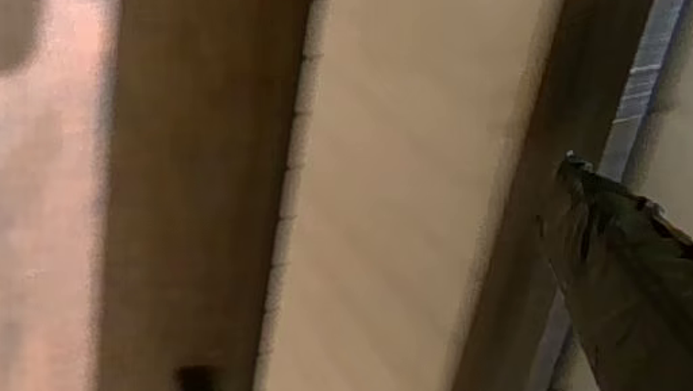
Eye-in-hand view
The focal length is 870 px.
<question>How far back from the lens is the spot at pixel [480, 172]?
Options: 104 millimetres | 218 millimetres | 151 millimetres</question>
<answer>218 millimetres</answer>
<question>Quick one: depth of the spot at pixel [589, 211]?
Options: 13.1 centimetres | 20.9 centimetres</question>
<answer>13.1 centimetres</answer>
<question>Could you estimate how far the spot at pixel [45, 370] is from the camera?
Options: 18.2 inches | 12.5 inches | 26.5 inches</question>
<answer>18.2 inches</answer>
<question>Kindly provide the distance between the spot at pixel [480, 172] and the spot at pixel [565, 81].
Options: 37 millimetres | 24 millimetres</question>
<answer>37 millimetres</answer>
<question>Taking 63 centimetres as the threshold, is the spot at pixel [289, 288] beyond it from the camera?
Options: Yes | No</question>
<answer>No</answer>
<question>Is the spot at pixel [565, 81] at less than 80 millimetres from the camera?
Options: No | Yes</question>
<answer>No</answer>
